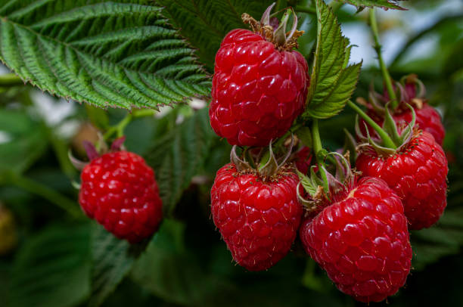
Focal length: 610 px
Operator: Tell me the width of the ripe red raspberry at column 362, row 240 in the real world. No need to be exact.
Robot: Around 2 cm
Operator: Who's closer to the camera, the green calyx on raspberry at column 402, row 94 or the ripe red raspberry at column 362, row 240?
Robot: The ripe red raspberry
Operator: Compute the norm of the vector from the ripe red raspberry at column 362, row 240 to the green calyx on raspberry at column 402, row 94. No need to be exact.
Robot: Around 4 cm
